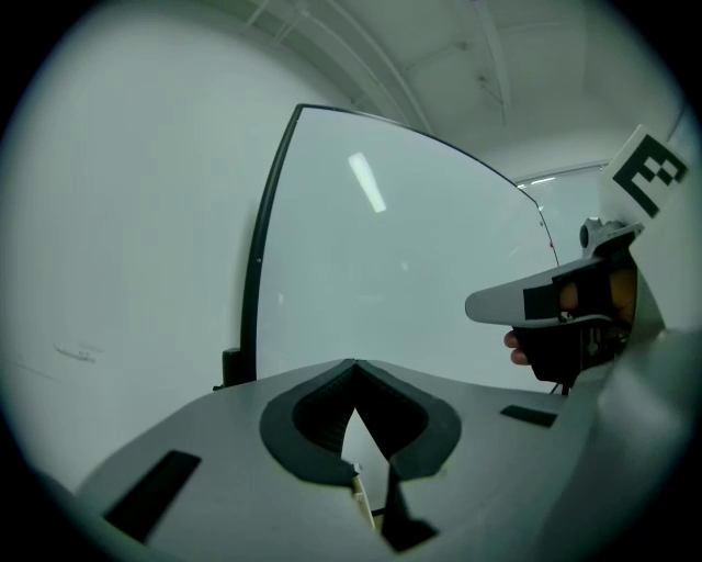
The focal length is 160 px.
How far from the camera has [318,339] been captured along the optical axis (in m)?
0.195

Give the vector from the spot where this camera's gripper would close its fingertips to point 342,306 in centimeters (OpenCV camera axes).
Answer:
(-2.1, -1.9, 10.1)

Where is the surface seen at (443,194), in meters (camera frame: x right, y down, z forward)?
(0.203, -0.192, 0.320)

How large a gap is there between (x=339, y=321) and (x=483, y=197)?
1.702 ft

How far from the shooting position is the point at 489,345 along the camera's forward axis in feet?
0.855

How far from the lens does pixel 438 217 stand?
0.968ft

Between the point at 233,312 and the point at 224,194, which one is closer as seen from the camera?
the point at 233,312

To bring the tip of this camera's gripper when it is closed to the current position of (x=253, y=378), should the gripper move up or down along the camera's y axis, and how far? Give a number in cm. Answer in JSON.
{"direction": "down", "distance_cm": 6.3}

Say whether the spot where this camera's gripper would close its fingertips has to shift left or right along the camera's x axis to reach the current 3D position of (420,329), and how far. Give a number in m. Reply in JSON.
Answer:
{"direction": "right", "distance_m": 0.093}

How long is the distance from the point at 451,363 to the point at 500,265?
0.281 meters

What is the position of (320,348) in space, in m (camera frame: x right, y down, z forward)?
(-0.039, 0.084, 0.193)

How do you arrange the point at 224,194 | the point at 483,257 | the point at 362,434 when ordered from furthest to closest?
the point at 483,257, the point at 224,194, the point at 362,434

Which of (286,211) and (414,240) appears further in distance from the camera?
(414,240)

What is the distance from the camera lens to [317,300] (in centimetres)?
20.5

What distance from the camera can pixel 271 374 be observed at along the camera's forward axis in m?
0.171

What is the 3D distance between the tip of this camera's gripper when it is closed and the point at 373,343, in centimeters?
10.6

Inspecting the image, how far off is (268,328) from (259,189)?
0.760ft

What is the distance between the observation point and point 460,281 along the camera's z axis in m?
0.272

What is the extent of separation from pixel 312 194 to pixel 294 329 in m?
0.200

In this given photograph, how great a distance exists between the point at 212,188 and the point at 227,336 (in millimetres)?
265

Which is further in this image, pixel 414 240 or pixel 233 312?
pixel 414 240

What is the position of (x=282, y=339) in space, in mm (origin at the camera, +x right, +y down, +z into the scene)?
(-85, 72, 184)

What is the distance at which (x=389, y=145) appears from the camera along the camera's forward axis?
0.320 metres

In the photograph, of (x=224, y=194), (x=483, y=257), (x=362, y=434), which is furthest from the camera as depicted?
(x=483, y=257)

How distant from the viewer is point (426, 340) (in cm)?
22.9

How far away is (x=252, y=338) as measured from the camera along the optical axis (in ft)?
0.572

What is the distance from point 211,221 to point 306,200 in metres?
0.168
